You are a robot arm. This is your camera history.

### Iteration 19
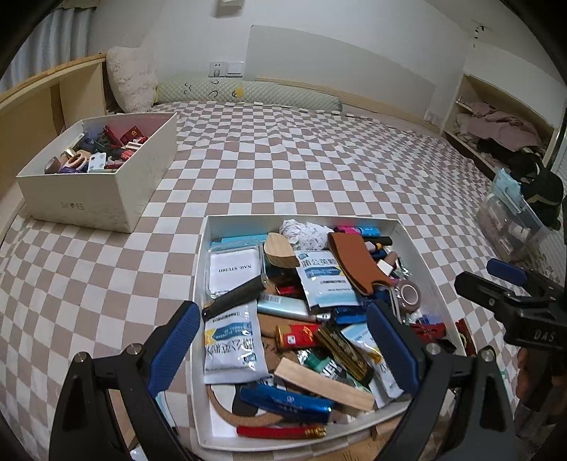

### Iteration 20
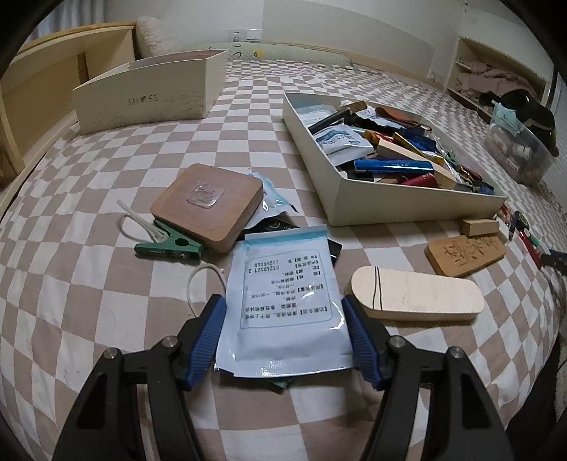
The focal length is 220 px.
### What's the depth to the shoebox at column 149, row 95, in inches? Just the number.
10.4

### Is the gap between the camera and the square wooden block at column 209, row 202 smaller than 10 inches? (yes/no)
Yes.

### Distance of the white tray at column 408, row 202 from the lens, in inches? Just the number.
6.5

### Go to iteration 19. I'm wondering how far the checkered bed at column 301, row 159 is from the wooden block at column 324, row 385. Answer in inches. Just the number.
18.9

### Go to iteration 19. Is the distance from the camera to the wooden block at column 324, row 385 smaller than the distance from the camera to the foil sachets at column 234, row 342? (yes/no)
Yes.

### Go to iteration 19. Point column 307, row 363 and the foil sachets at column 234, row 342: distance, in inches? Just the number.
2.8

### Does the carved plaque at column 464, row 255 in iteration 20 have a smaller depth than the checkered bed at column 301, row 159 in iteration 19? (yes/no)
Yes.

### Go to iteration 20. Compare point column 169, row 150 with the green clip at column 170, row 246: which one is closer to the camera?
green clip at column 170, row 246

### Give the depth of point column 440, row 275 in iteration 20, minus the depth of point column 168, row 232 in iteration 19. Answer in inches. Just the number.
-6.3

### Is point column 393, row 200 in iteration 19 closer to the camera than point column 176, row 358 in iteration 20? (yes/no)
No.

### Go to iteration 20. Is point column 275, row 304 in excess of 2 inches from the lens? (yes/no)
Yes.

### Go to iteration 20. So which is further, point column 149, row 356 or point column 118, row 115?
point column 118, row 115

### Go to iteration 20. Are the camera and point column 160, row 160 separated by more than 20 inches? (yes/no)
No.

